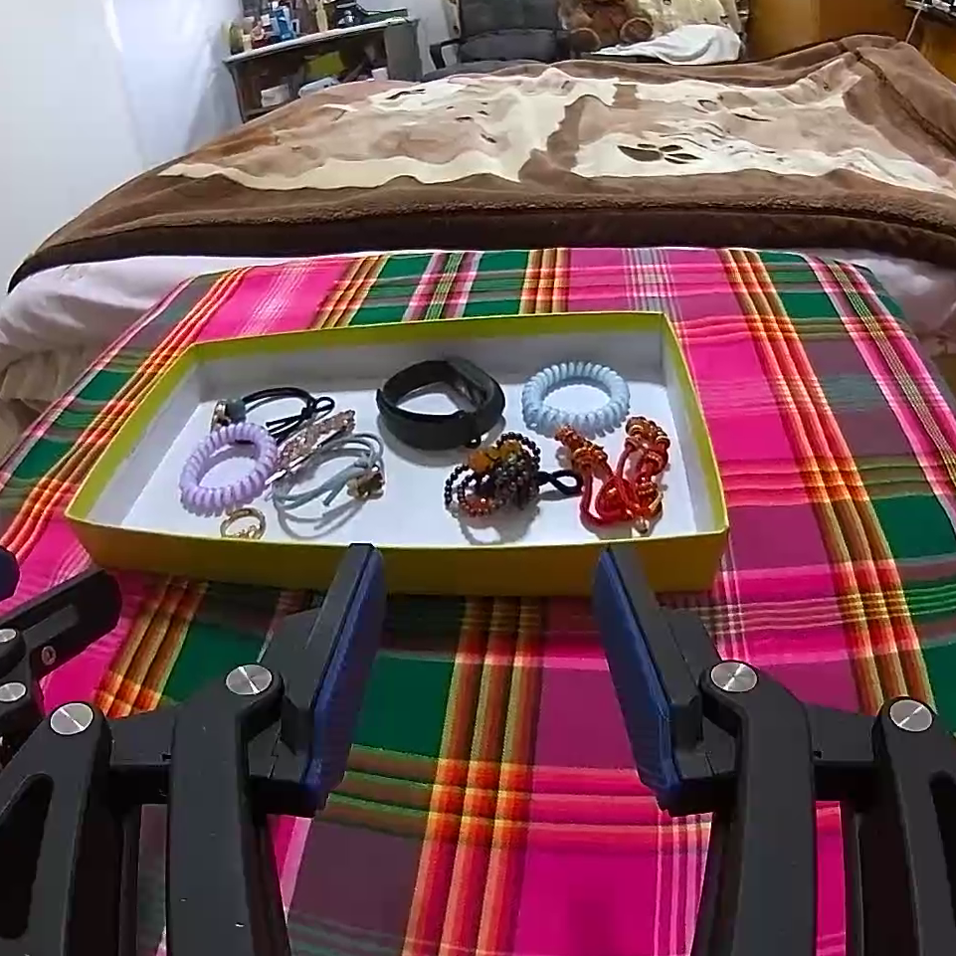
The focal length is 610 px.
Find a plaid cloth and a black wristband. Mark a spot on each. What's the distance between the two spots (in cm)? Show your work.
Plaid cloth: at (491, 869), depth ≈ 14.1 cm
Black wristband: at (480, 398), depth ≈ 29.6 cm
Difference in the image plane ≈ 13.8 cm
Depth difference = 29.6 - 14.1 = 15.5 cm
Straight-line distance = √(difference in the image plane² + depth difference²) = √(13.8² + 15.5²) = 20.8 cm
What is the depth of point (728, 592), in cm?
20.8
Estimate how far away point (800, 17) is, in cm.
151.9
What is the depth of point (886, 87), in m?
1.093
